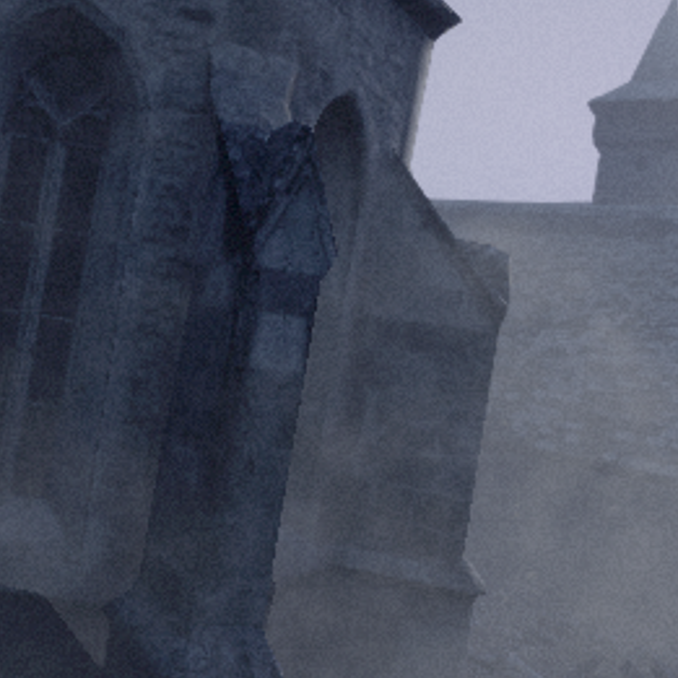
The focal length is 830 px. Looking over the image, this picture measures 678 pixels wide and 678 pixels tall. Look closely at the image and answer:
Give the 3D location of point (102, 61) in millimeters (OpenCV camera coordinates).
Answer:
(-1758, -2059, 5843)

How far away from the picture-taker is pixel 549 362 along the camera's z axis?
19.0 m

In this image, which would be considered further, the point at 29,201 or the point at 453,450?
the point at 453,450

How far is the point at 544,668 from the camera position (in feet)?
39.3

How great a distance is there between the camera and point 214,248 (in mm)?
5229

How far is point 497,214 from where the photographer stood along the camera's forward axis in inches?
971

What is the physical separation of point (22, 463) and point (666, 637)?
1351 centimetres

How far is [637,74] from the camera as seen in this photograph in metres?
35.2

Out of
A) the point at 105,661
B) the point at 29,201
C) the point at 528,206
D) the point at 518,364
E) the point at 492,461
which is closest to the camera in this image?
the point at 105,661

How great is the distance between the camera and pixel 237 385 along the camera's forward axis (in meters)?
4.90

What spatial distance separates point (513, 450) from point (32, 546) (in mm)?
12964

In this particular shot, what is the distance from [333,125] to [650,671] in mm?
10240

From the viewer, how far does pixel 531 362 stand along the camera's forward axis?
62.8 feet

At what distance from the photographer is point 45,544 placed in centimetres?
567

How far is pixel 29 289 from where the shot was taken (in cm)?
593

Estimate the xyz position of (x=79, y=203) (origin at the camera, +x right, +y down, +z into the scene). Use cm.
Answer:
(-198, -103, 600)

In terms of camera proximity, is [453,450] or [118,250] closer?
[118,250]

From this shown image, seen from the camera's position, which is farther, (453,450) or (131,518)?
(453,450)

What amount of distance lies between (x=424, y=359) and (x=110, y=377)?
3380mm

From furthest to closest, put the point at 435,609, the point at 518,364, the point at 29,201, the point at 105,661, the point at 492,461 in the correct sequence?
the point at 518,364 > the point at 492,461 > the point at 435,609 > the point at 29,201 > the point at 105,661

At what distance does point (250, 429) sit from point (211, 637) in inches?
48.3

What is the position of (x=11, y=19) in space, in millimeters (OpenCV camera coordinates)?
(-2284, -2230, 5406)

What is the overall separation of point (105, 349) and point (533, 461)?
1304cm
